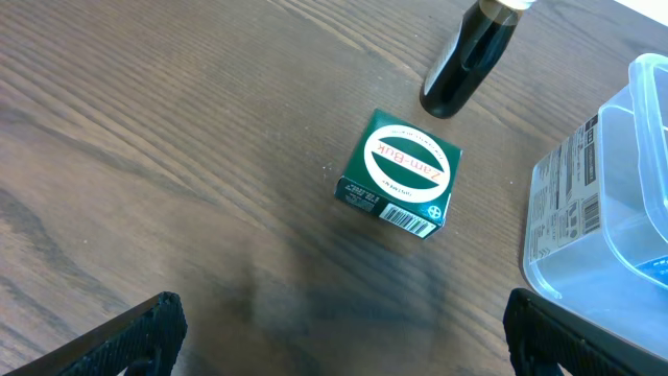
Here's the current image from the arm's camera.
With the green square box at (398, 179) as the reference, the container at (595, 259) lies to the right in the picture.
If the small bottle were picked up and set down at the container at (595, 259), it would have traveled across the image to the right.
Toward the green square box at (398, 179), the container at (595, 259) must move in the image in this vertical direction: up.
